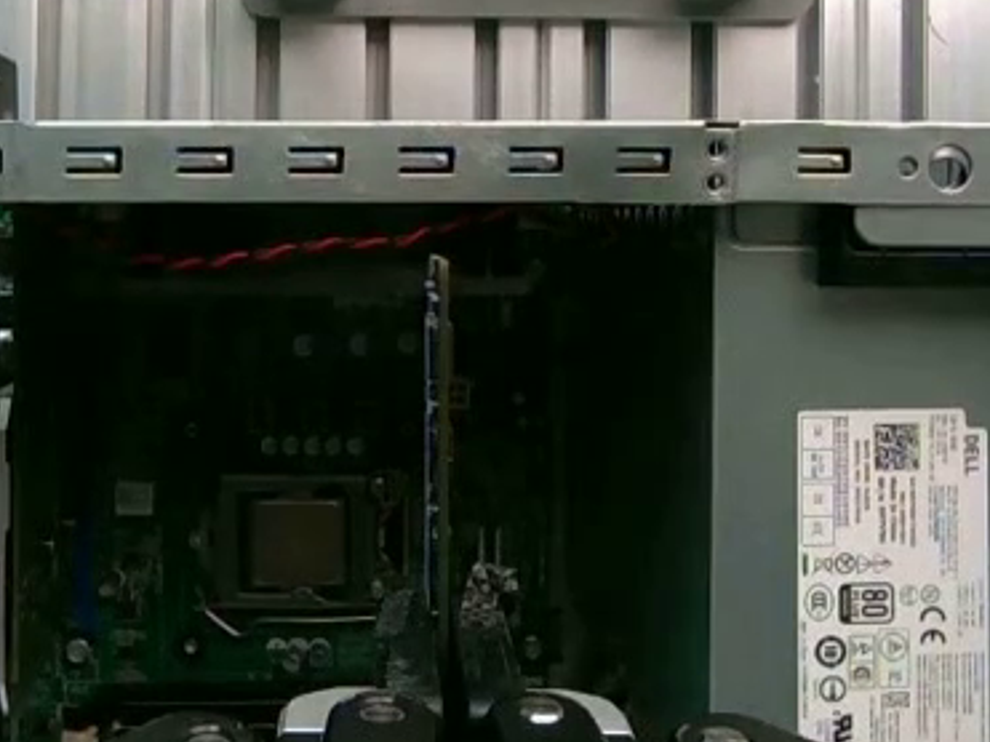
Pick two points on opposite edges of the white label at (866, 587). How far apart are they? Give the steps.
Physical size ~ 4.2 cm
Opposite edges: (799, 587), (988, 587)
Size in pixels = 988 - 799 = 189 px
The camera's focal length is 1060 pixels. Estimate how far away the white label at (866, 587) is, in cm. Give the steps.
Depth = focal length * physical size / size in pixels = 1060 * 4.2 / 189 = 23.6 cm
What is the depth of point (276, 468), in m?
0.363
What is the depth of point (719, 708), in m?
0.227
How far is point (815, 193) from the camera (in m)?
0.215
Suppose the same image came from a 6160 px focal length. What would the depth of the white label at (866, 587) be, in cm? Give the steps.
Depth = focal length * physical size / size in pixels = 6160 * 4.2 / 189 = 136.9 cm
